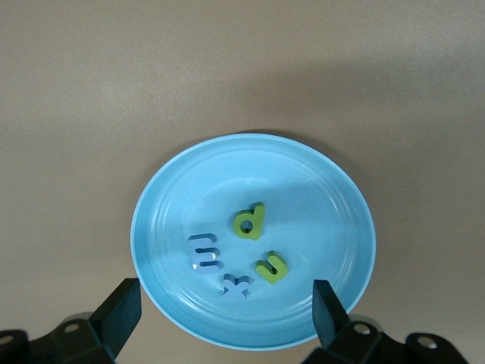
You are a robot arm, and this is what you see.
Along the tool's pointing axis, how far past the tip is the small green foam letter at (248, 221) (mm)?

approximately 90 mm

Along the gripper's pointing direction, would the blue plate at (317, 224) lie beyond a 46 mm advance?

yes

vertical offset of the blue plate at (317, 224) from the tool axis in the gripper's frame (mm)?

21 mm up

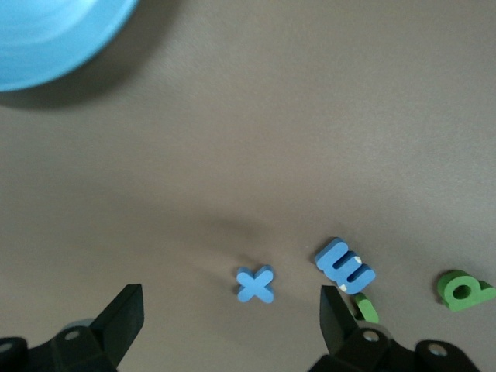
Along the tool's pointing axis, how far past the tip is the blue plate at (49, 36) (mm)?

approximately 12 mm

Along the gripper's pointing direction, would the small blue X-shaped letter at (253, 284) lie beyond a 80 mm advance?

no

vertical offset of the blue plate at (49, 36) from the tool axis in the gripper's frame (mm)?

146 mm up

